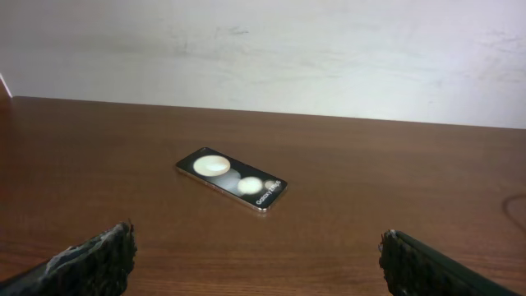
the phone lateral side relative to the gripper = left
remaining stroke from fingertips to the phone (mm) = 263
